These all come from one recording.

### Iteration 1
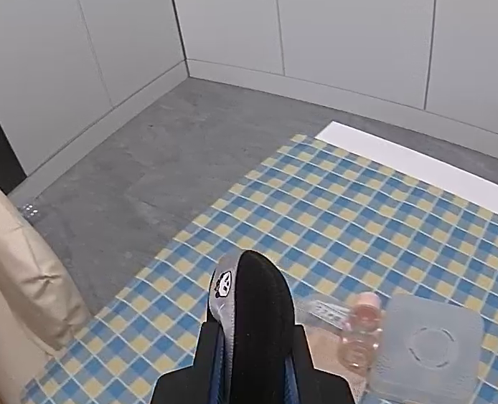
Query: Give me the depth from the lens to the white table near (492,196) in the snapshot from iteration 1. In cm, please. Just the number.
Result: 41.8
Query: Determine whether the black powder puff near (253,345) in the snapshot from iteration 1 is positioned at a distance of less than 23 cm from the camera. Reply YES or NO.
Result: YES.

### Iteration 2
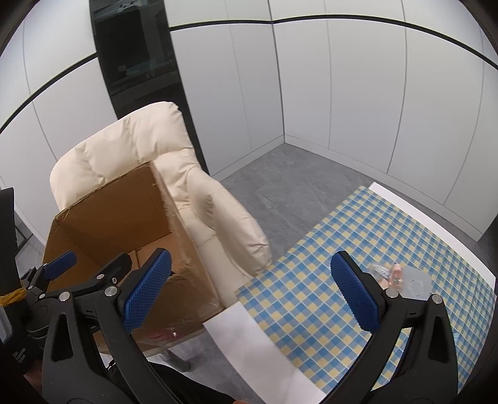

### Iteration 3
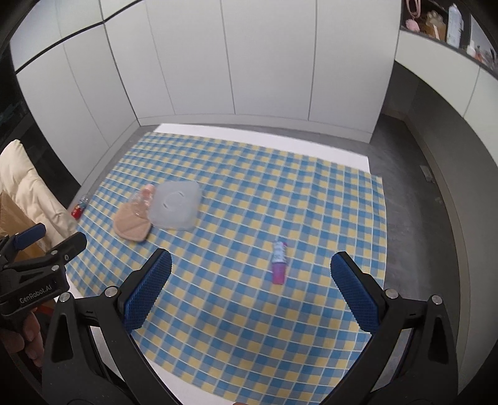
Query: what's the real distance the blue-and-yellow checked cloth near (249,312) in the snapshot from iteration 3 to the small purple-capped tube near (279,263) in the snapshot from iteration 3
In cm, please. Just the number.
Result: 7.4
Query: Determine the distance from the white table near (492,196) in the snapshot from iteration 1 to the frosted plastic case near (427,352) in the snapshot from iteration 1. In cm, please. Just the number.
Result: 22.3
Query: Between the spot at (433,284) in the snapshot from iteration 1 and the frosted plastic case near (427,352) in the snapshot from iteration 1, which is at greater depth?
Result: spot at (433,284) in the snapshot from iteration 1
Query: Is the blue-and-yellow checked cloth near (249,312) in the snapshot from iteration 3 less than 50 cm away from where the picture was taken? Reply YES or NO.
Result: YES.
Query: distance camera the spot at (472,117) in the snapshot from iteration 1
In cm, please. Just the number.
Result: 110.5
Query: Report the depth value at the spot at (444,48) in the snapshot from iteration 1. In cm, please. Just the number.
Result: 102.7
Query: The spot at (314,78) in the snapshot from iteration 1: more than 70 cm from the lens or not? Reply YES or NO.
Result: YES.
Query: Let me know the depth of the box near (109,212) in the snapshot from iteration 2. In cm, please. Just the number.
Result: 34.6
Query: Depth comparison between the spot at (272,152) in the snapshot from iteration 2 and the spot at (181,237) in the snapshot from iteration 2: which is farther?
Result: spot at (272,152) in the snapshot from iteration 2
